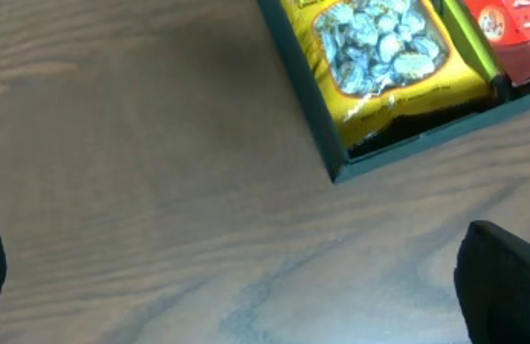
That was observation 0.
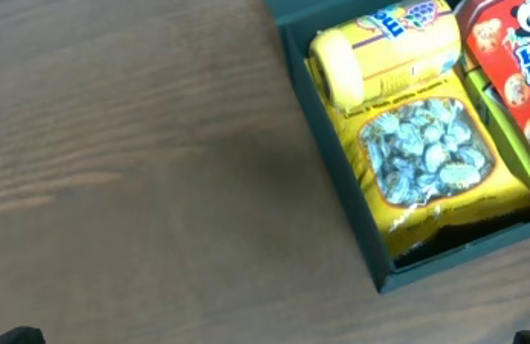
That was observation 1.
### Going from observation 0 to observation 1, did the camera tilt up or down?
up

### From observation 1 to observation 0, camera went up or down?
down

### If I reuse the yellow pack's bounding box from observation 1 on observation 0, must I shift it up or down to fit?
up

